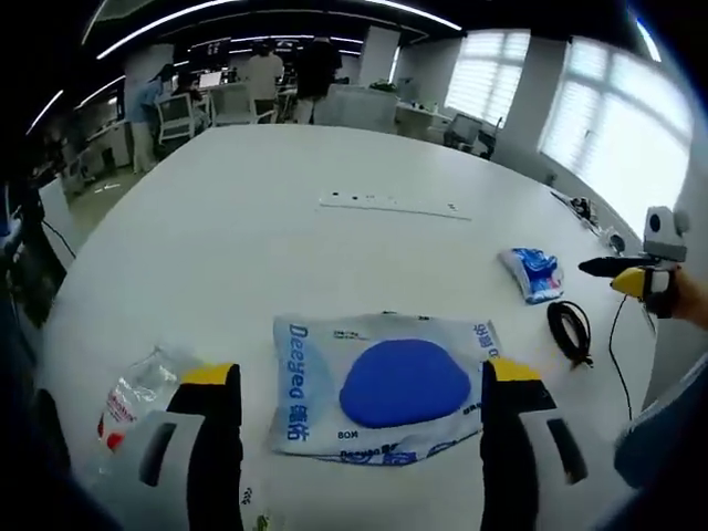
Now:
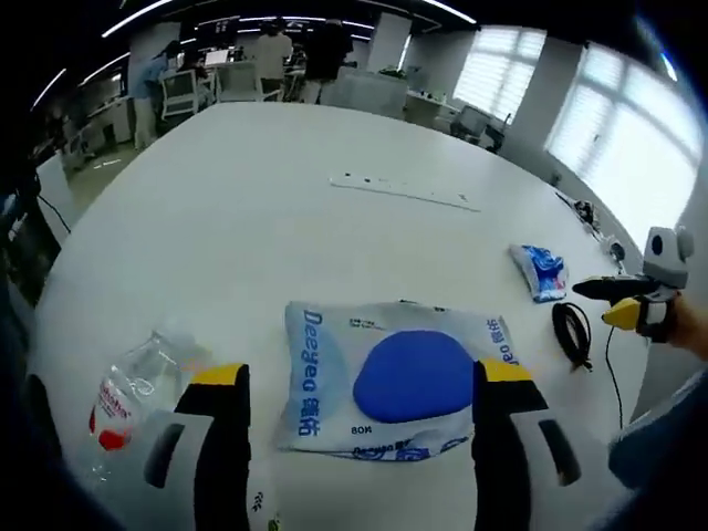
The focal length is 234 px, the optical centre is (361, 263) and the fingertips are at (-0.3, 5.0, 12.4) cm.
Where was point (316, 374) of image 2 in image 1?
[302, 383]
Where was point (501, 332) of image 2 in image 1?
[490, 336]
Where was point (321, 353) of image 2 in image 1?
[307, 364]
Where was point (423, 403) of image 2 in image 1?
[409, 409]
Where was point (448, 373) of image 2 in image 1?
[434, 379]
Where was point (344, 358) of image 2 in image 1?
[329, 368]
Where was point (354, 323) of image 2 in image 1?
[338, 335]
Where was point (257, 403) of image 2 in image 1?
[249, 410]
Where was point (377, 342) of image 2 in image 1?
[361, 352]
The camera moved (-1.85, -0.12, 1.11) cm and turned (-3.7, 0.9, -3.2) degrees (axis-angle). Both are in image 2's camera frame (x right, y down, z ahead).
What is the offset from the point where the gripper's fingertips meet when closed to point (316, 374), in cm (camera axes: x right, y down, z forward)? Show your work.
In image 1: (302, 383)
Lens distortion: too large to triangulate
Estimated depth ≈ 13.7 cm
Right of the camera ≈ -2.9 cm
Down from the camera ≈ 7.2 cm
Offset = (right, down, depth) - fingertips = (-2.9, 7.2, 13.7) - (-0.3, 5.0, 12.4) = (-2.6, 2.2, 1.3) cm
Between the fingers? no
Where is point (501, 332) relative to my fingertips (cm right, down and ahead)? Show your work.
In image 1: (490, 336)
Lens distortion: too large to triangulate
Estimated depth ≈ 20.2 cm
Right of the camera ≈ 14.4 cm
Down from the camera ≈ 7.1 cm
Offset = (right, down, depth) - fingertips = (14.4, 7.1, 20.2) - (-0.3, 5.0, 12.4) = (14.7, 2.1, 7.8) cm
Between the fingers? no
